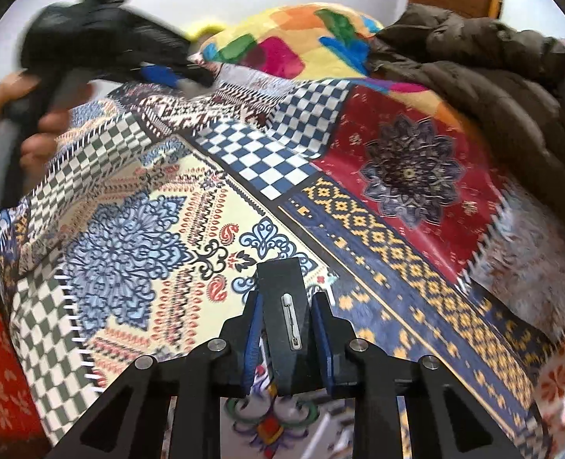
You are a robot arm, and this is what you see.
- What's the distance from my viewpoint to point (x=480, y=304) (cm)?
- Approximately 13.8 centimetres
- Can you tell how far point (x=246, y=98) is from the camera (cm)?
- Approximately 39.5 centimetres
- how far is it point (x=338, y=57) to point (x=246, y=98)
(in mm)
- Approximately 199 millimetres
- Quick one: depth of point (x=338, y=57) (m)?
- Approximately 0.370 metres
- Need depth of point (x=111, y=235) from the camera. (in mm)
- Approximately 174 millimetres
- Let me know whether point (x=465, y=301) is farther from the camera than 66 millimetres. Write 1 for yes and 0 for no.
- 1
